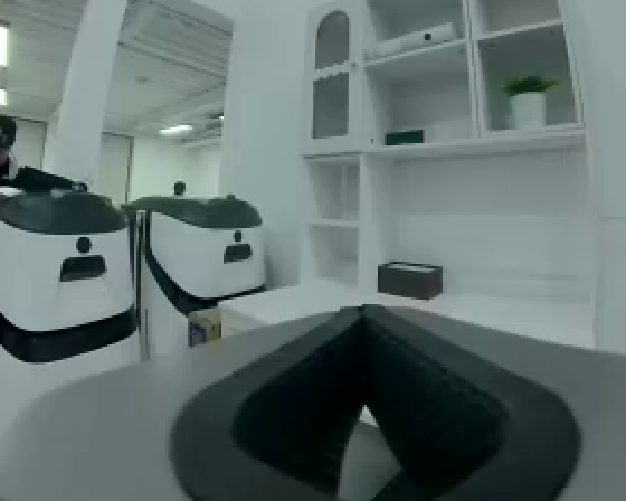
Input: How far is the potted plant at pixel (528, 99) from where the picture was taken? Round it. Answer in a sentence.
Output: It's 28 inches away.
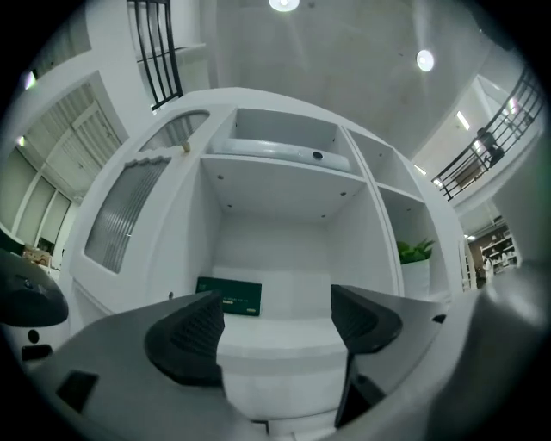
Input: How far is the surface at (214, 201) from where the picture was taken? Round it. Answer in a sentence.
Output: It's 14 inches away.
